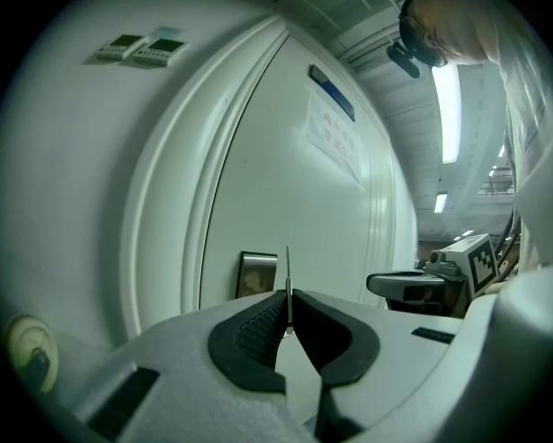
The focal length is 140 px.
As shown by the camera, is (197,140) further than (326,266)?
No

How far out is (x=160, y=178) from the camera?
0.14 meters

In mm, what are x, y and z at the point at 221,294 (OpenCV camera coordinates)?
(-91, 119, 199)

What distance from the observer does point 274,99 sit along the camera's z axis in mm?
255

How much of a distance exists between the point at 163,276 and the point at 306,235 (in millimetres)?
270

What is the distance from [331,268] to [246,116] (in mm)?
416

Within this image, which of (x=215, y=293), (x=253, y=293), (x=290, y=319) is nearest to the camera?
(x=290, y=319)

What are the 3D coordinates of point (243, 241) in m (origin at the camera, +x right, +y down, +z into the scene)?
(-0.055, 0.034, 0.222)

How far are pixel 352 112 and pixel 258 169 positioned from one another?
0.60m

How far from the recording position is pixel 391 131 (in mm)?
1081

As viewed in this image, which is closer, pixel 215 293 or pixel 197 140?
pixel 197 140

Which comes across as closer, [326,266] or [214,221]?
[214,221]

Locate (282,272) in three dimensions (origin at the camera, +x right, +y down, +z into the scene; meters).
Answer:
(0.012, 0.103, 0.264)

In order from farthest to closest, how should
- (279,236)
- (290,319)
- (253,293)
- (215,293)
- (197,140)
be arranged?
(279,236) → (253,293) → (215,293) → (197,140) → (290,319)

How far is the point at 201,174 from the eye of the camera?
18.0 centimetres

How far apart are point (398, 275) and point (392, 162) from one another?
3.552 ft

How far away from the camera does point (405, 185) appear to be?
1245 millimetres

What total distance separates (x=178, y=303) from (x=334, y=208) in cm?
40.1

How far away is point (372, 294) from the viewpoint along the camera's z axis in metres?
0.54

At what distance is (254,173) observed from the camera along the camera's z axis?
0.23 meters

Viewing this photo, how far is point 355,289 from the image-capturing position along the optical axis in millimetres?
437

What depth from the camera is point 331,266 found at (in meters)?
0.35

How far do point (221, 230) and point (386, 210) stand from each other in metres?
0.83
